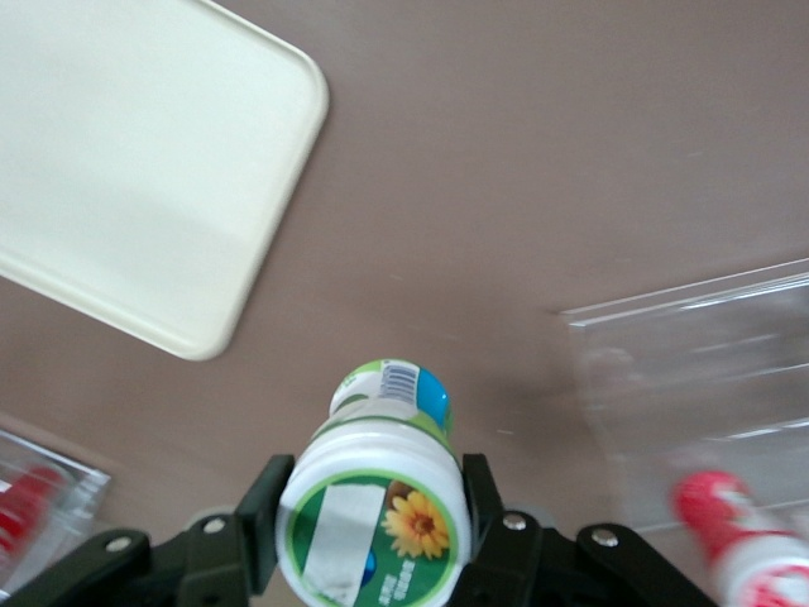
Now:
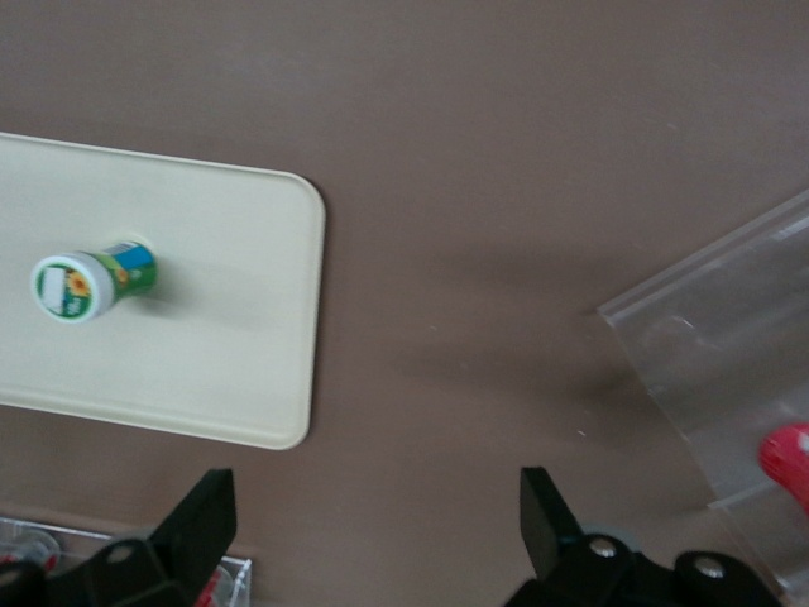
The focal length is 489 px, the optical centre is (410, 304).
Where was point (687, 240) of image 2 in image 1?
[667, 272]
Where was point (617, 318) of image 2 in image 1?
[579, 327]
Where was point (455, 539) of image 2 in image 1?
hidden
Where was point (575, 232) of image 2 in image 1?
[571, 228]
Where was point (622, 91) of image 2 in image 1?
[662, 104]
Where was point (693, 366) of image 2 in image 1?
[630, 396]
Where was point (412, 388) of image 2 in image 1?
[353, 336]
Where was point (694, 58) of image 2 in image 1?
[736, 99]
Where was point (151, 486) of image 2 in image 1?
[12, 358]
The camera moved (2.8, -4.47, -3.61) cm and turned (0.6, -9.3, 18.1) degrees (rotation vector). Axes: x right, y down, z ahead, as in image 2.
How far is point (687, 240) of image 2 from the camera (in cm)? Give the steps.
In image 1: (667, 272)
Lens distortion: small
Corrected for the turn = (667, 272) rotated by (-0.6, 9.3, -18.1) degrees = (752, 174)
Parallax in y = 174 − 240 = -66 px
Pixels from centre = 174 − 304 = -130 px
Depth = (focal length × move down − pixels from centre × move ahead) ÷ parallax = (489 × (-4.47) − (-130) × (-3.61)) ÷ (-66) = (-2185.83 − 469.3) ÷ (-66) = -2655.13 ÷ (-66) = 40.2 cm
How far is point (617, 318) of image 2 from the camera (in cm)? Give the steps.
In image 1: (579, 327)
Lens distortion: small
Corrected for the turn = (579, 327) rotated by (-0.6, 9.3, -18.1) degrees = (672, 263)
Parallax in x = 672 − 617 = 55 px
Pixels from centre = 672 − 410 = 262 px
Depth = (focal length × move right − pixels from centre × move ahead) ÷ parallax = (489 × 2.8 − 262 × (-3.61)) ÷ 55 = (1369.2 − (-945.82)) ÷ 55 = 2315.02 ÷ 55 = 42.1 cm
